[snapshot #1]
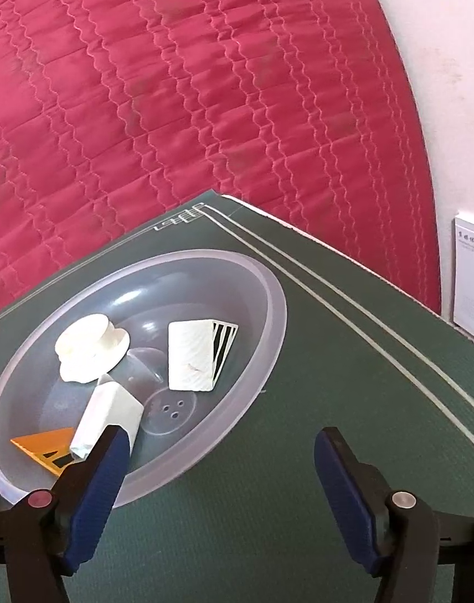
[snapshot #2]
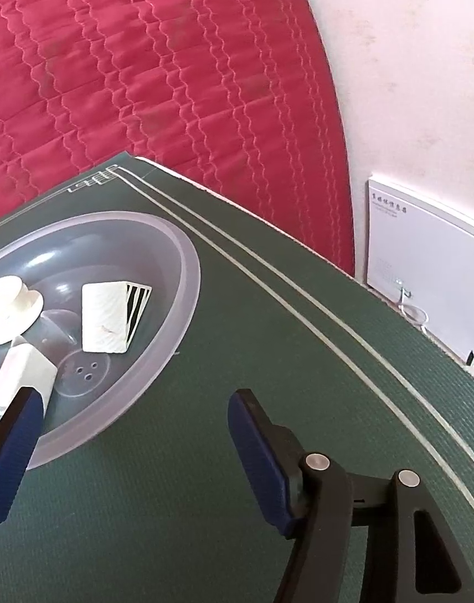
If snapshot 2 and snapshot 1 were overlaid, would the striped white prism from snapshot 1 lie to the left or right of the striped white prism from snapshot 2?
Right.
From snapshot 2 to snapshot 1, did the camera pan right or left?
Left.
